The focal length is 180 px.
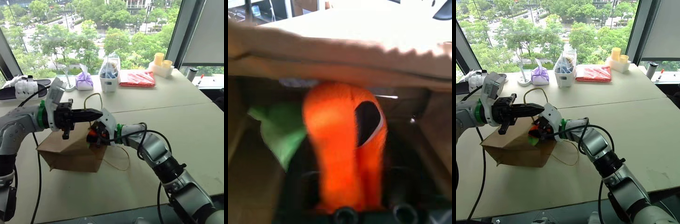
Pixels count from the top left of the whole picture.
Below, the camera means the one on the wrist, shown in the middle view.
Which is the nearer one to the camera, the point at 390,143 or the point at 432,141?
the point at 390,143

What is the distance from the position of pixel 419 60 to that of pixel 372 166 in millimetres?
42

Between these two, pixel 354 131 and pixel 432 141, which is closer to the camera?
pixel 354 131

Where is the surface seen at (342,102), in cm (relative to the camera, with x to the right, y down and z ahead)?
(0.1, -0.4, 6.8)

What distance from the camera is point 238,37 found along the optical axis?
2.33 inches

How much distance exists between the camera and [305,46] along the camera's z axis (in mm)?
63

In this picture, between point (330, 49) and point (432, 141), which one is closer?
point (330, 49)

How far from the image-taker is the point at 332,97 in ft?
0.23

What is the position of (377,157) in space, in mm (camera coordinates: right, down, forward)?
(13, 16, 66)

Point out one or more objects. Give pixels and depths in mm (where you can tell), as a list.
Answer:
- orange plush toy (340, 140): 63 mm
- green plush toy (280, 131)

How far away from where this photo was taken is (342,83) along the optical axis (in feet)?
0.24

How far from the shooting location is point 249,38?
60 millimetres

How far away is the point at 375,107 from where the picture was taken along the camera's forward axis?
2.91 inches

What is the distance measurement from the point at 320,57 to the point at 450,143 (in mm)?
120

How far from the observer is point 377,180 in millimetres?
63

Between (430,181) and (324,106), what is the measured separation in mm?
44

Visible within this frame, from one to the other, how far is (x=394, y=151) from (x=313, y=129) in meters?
0.03

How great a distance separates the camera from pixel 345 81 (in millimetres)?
73
